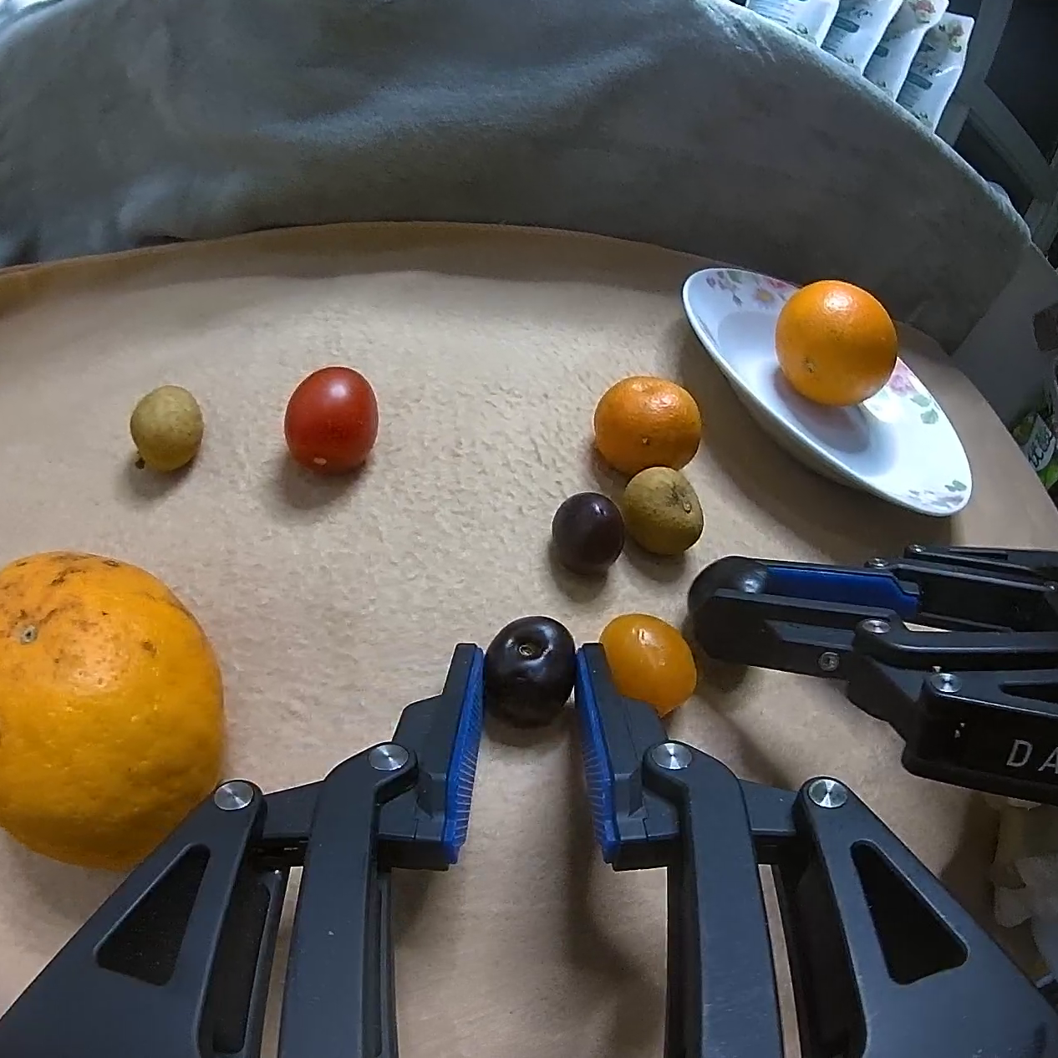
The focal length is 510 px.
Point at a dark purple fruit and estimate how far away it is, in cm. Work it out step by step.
Pixel: (528, 670)
Opposite edges: (530, 616), (530, 726)
Apparent span = 726 − 616 = 110 px
Actual span ≈ 2.6 cm
Distance = focal length × actual span / apparent span = 510 × 2.6 / 110 = 12.1 cm
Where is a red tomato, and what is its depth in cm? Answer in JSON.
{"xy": [330, 419], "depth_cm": 13.8}
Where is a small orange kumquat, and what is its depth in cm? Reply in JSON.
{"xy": [648, 660], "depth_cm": 11.8}
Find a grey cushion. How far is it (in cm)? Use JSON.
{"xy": [414, 114], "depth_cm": 17.1}
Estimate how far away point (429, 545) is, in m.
0.146
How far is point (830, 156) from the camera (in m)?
0.217
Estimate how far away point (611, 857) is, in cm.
6.7
